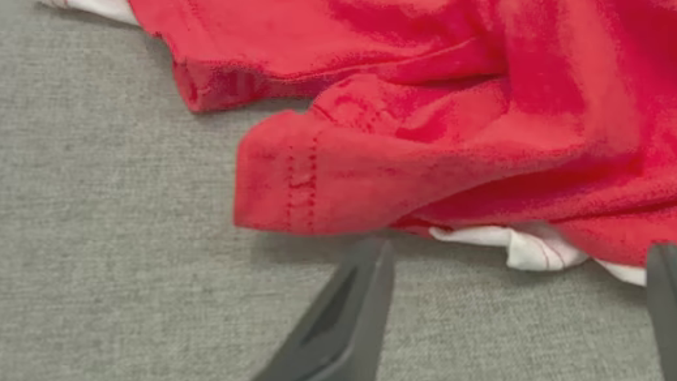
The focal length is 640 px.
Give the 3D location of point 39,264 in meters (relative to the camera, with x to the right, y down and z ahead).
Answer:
(-0.069, 0.018, 0.170)

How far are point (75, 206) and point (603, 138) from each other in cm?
13.6

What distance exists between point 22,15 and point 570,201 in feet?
0.635

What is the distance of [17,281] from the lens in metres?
0.166

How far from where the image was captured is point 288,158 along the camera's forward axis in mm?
151

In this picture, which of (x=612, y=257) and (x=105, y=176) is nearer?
(x=612, y=257)

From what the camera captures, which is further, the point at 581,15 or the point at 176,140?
the point at 176,140

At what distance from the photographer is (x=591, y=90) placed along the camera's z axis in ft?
0.491

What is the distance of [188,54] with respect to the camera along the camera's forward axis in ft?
0.651

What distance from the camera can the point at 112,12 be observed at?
237 millimetres

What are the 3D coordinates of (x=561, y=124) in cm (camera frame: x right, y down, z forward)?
(5.5, -1.7, 15.1)

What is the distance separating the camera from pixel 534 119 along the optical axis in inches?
6.25

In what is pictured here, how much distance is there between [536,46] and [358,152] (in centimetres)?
5.9

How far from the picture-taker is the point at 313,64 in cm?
20.2

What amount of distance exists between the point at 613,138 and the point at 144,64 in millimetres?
151

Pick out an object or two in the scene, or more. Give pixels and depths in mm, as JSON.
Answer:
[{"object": "garment", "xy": [659, 108], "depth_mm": 172}]

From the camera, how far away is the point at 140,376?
5.89 inches

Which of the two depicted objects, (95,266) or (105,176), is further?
(105,176)
